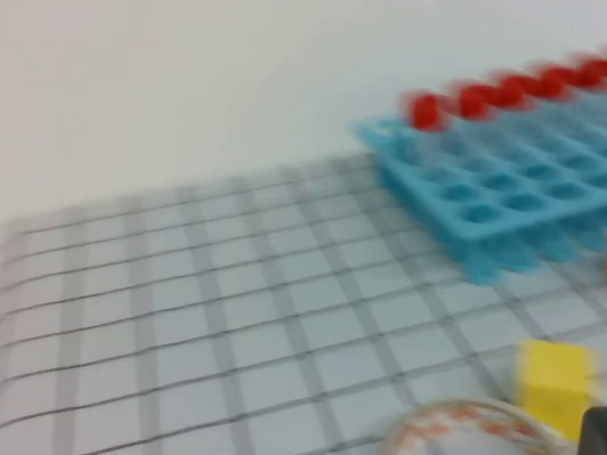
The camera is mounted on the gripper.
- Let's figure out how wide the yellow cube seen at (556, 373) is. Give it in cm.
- Looks like 3.6 centimeters.
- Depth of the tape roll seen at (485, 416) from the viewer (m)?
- Maybe 0.362 meters.
